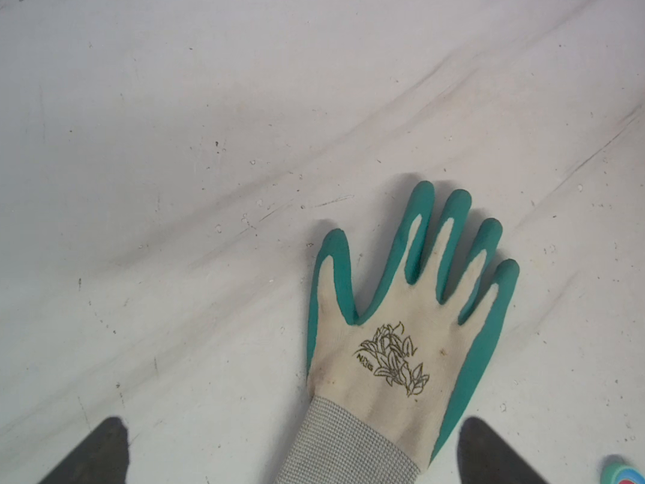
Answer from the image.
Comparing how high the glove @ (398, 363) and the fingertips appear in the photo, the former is higher.
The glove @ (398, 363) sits 6.9 inches from the gripper's fingertips.
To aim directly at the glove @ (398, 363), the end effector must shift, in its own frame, down.
